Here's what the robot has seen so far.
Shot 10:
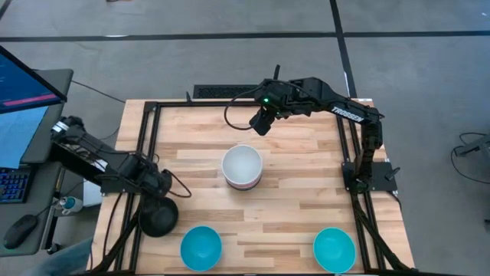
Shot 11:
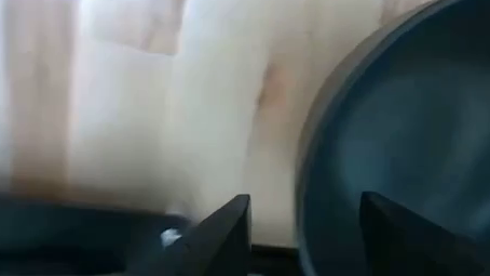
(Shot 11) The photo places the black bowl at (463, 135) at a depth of 19 centimeters.
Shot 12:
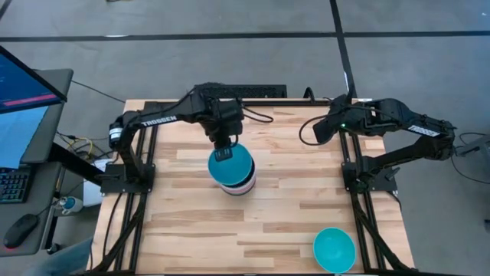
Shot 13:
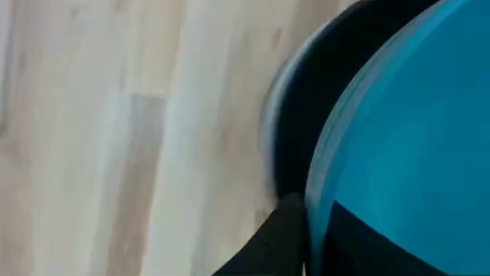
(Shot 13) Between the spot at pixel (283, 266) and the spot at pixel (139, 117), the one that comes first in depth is the spot at pixel (283, 266).
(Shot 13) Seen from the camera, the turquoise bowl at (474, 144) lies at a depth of 12 centimeters.
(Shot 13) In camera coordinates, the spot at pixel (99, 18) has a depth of 30 centimeters.
